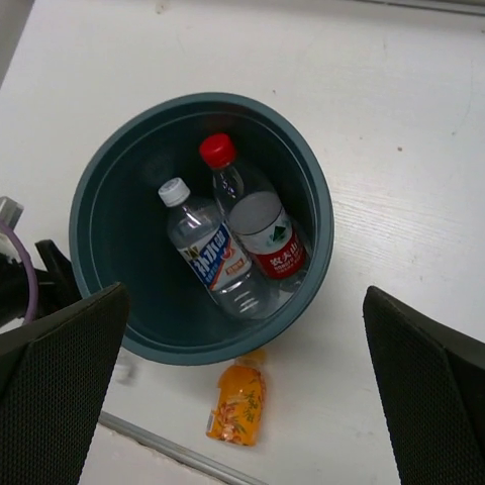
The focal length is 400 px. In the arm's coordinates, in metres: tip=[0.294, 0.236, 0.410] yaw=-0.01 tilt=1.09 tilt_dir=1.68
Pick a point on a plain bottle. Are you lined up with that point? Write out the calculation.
Plain bottle: pixel (198, 232)
Where the gripper would land, going straight down: (297, 309)
Error right in the image ~ -0.119 m
Error up in the image ~ 0.086 m
Image right, in the arm's axes = (cos(yaw), sin(yaw)) = (cos(-0.01), sin(-0.01)) = (1.000, -0.010)
Image up, in the arm's axes = (-sin(yaw), cos(yaw)) = (0.010, 1.000)
Move = error right * image right + error up * image up = -0.119 * (1.000, -0.010) + 0.086 * (0.010, 1.000) = (-0.118, 0.087) m
New position = tip + move = (0.294, 0.236) + (-0.118, 0.087) = (0.176, 0.323) m
Distance to move = sqrt((-0.118)**2 + 0.087**2) = 0.147 m
Lined up (within 0.02 m)? 0.147 >= 0.02, so no
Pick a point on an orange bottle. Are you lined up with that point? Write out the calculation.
Orange bottle: pixel (234, 419)
Where the gripper would land, going straight down: (297, 309)
Error right in the image ~ -0.099 m
Error up in the image ~ -0.122 m
Image right, in the arm's axes = (cos(yaw), sin(yaw)) = (cos(-0.01), sin(-0.01)) = (1.000, -0.010)
Image up, in the arm's axes = (-sin(yaw), cos(yaw)) = (0.010, 1.000)
Move = error right * image right + error up * image up = -0.099 * (1.000, -0.010) + (-0.122) * (0.010, 1.000) = (-0.100, -0.121) m
New position = tip + move = (0.294, 0.236) + (-0.100, -0.121) = (0.194, 0.115) m
Distance to move = sqrt((-0.100)**2 + (-0.121)**2) = 0.157 m
Lined up (within 0.02 m)? 0.157 >= 0.02, so no
